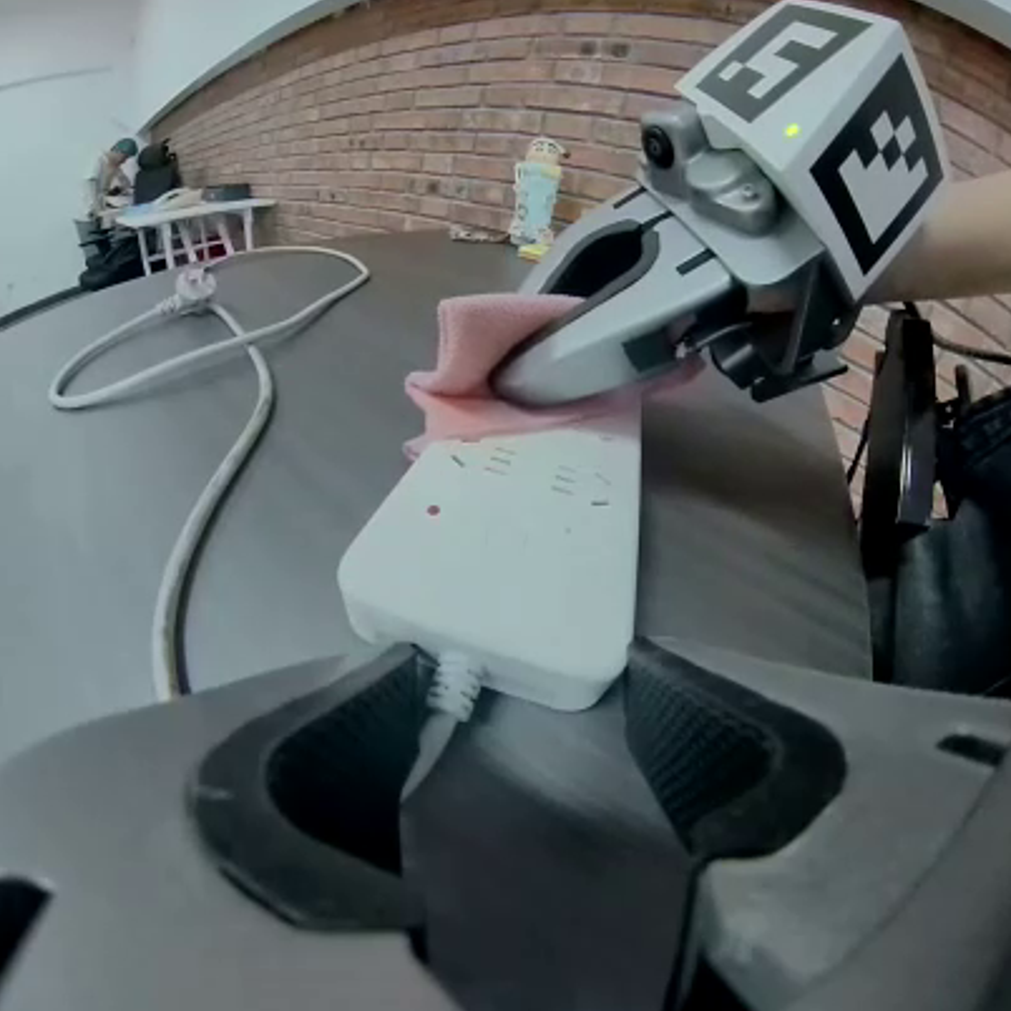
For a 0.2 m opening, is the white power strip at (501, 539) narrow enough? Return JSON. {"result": true}
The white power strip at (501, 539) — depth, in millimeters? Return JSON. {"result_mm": 115}
